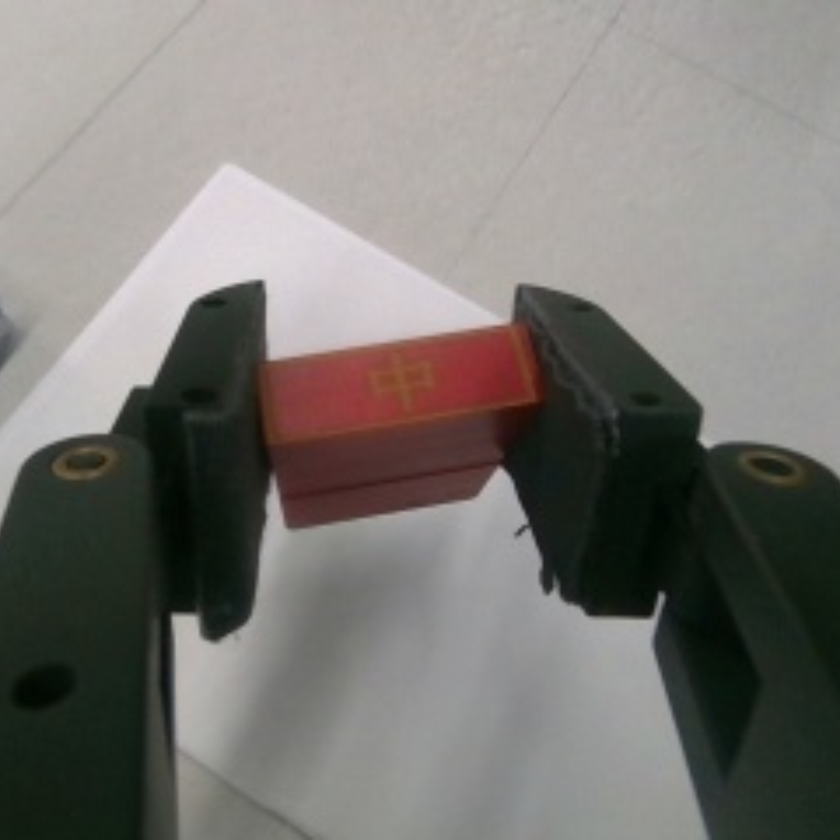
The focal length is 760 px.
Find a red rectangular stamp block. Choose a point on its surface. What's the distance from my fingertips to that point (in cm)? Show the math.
Where the fingertips would meet: pixel (369, 387), depth ≈ 10.8 cm
Red rectangular stamp block: pixel (397, 418), depth ≈ 9.4 cm
Forward = object depth − fingertip depth = 9.4 − 10.8 = -1.4 cm
Right of the fingertips ≈ 0.3 cm
Down from the fingertips ≈ 0.4 cm
Total distance = √(forward² + right² + down²) = √((-1.4)² + 0.3² + 0.4²) = 1.5 cm
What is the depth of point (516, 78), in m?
0.194
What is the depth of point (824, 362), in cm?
17.4
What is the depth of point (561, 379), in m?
0.090
